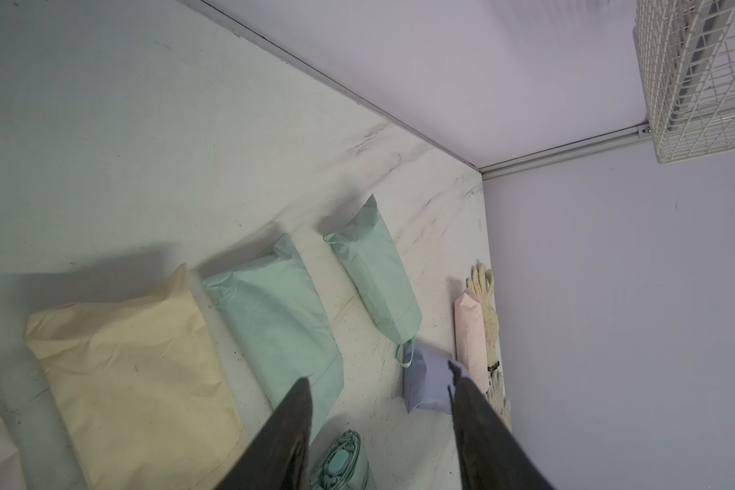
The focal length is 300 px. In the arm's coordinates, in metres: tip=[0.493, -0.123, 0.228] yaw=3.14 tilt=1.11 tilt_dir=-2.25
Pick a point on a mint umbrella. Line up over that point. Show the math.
Mint umbrella: at (340, 464)
Spot straight below the gripper: (179, 359)
Error right in the image ≈ 0.164 m
Error up in the image ≈ -0.105 m
Image right, in the arm's axes = (cos(yaw), sin(yaw)) = (cos(3.14), sin(3.14)) = (-1.000, 0.002)
Image up, in the arm's axes = (-sin(yaw), cos(yaw)) = (-0.002, -1.000)
Move = error right × image right + error up × image up = 0.164 × (-1.000, 0.002) + (-0.105) × (-0.002, -1.000) = (-0.164, 0.105) m
Target = tip + move = (0.493, -0.123) + (-0.164, 0.105) = (0.329, -0.018) m
Length of the move = √((-0.164)² + 0.105²) = 0.195 m
Already lined up (within 0.02 m)? 0.195 ≥ 0.02, so no
